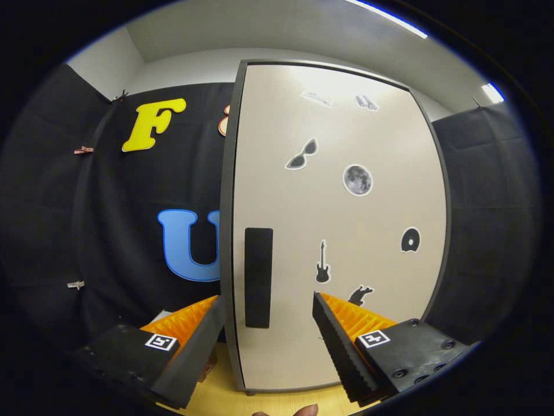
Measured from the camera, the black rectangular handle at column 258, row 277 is 213 mm away.
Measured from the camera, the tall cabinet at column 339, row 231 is 227 mm away.
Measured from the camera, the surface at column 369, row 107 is 241 mm away.
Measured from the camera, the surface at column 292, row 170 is 227 mm away.
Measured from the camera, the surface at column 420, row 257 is 232 mm away.
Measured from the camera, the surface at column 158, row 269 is 642 mm away.
